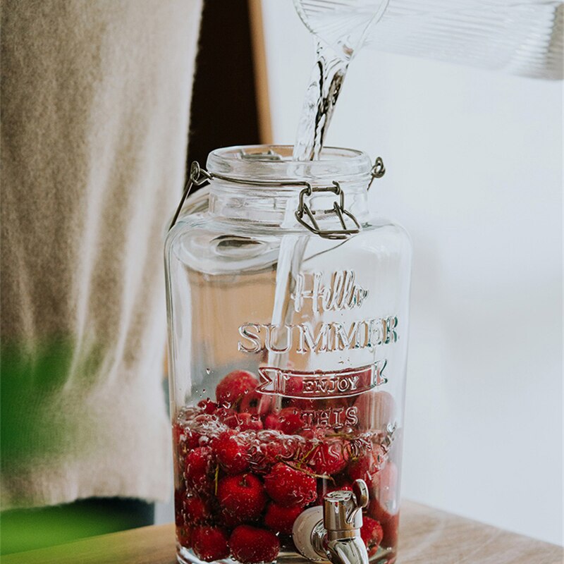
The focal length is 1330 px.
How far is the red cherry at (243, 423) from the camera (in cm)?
74.1
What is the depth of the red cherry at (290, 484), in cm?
72.7
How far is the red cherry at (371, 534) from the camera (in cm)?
76.9
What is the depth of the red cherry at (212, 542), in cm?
75.4
